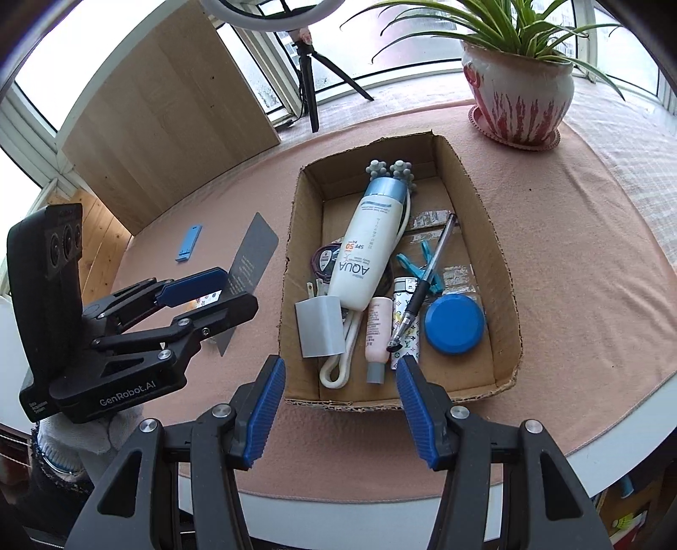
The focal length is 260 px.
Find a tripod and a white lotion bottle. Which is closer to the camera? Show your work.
Tripod: at (306, 73), depth: about 35.0 cm
White lotion bottle: at (367, 245), depth: about 22.5 cm
Depths: 22.5 < 35.0
Answer: white lotion bottle
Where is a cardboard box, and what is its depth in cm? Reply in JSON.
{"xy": [330, 188], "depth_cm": 30.9}
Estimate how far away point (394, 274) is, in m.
0.249
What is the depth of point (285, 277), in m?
0.218
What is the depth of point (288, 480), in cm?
20.2
